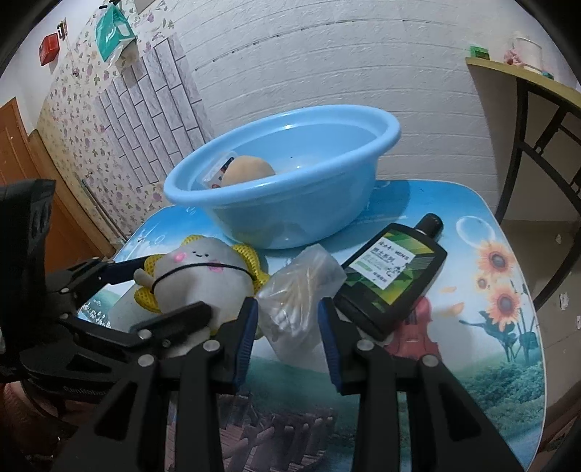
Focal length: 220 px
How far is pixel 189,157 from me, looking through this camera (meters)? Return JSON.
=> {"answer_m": 0.253}
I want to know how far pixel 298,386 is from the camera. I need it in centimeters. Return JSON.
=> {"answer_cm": 12.1}
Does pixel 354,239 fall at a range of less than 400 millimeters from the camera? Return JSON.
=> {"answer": true}
